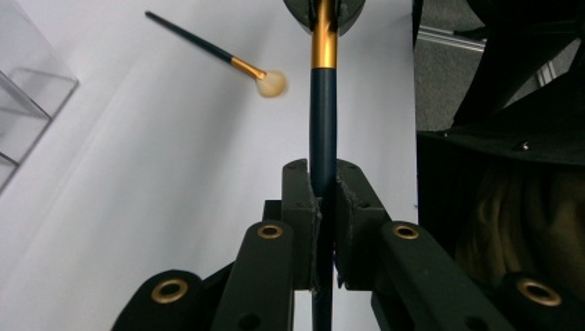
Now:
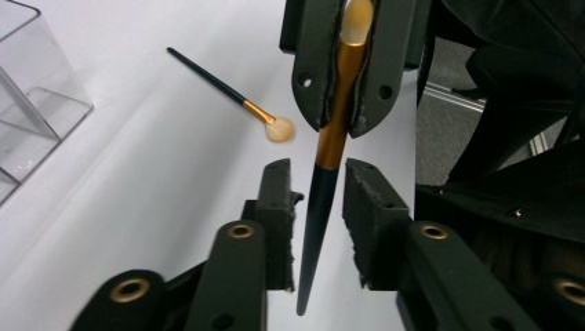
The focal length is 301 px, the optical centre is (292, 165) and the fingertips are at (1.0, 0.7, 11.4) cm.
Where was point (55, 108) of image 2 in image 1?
[41, 87]
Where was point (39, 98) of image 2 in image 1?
[22, 79]
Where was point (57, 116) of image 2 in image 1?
[43, 95]
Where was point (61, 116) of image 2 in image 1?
[48, 94]
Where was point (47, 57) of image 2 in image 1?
[23, 36]
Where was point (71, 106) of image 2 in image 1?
[56, 84]
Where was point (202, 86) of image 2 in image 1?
[186, 48]
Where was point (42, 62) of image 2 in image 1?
[18, 42]
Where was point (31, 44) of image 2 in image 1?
[4, 25]
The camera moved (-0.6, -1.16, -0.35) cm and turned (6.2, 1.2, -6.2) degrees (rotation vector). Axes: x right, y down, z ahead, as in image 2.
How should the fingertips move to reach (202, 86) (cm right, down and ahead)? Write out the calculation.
Same point in image 1: (186, 48)
Lens distortion: small
Corrected for the turn = (186, 48) rotated by (-6.2, -1.2, 6.2) degrees = (194, 73)
Parallax in y = 73 − 86 = -13 px
Pixels from centre = 73 − 165 = -92 px
Depth = (focal length × move down − pixels from centre × move ahead) / parallax = (301 × (-1.16) − (-92) × (-0.35)) / (-13) = (-349.16 − 32.2) / (-13) = -381.36 / (-13) = 29.3 cm
Right of the camera ≈ -8.9 cm
Down from the camera ≈ -7.8 cm
From the fingertips = (right, down, depth) − fingertips = (-8.9, -7.8, 29.3) − (1.0, 0.7, 11.4) = (-9.9, -8.5, 17.9) cm
Between the fingers? no
